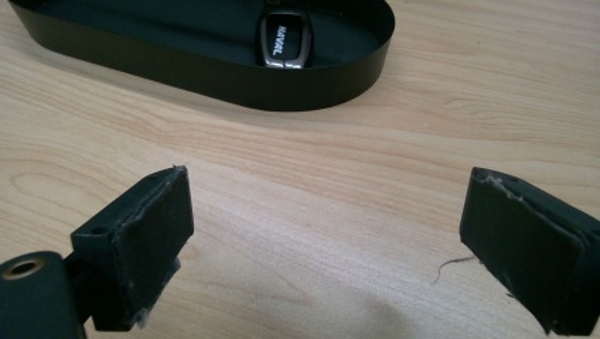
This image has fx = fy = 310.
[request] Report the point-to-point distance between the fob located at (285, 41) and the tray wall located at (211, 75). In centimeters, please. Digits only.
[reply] 6.2
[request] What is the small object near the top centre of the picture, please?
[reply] A key fob
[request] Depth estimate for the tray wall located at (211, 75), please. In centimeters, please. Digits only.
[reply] 18.2
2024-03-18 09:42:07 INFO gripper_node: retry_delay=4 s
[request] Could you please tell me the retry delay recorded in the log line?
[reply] 4 s
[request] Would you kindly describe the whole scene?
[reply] A dark tray with rounded ends sits on a light wood-grain surface, holding a black and silver key fob. Two dark, worn gripper fingers reach in from the left and right in the foreground, with empty surface between them.
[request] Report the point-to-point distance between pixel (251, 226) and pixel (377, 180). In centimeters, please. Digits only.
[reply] 6.8
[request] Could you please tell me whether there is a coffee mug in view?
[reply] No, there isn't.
